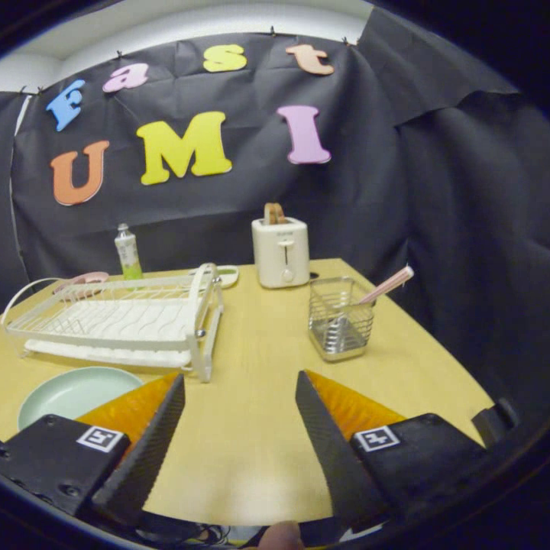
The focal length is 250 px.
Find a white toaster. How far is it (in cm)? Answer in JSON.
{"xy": [281, 252], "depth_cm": 55.0}
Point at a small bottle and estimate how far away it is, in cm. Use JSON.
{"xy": [126, 252], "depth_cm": 62.0}
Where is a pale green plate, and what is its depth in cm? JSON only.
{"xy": [73, 393], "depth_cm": 24.0}
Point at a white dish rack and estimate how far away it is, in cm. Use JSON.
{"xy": [122, 321], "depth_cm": 44.5}
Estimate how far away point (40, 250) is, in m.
0.82
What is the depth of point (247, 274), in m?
0.75
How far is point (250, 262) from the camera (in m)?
0.89
